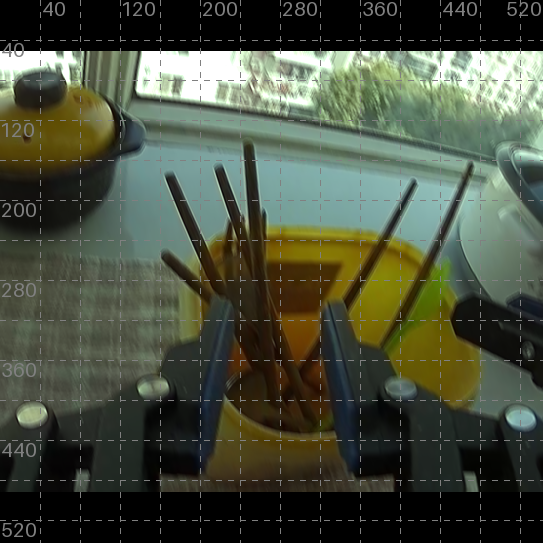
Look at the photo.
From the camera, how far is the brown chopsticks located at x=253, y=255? 17.5cm
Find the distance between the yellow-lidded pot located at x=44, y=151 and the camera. 26.8cm
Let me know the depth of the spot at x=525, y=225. 33.9cm
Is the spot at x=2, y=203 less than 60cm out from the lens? Yes
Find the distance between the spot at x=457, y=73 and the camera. 54.0cm
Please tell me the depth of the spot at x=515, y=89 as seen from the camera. 58.3cm
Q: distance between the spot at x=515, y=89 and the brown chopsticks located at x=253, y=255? 68.8cm
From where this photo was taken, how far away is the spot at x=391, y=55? 49.9cm
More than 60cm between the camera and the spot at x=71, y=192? No
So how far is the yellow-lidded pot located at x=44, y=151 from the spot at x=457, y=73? 59.5cm
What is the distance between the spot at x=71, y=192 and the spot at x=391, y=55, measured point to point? 46.4cm
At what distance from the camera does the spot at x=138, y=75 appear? 45.0cm
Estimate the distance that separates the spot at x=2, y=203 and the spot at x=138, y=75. 26.7cm
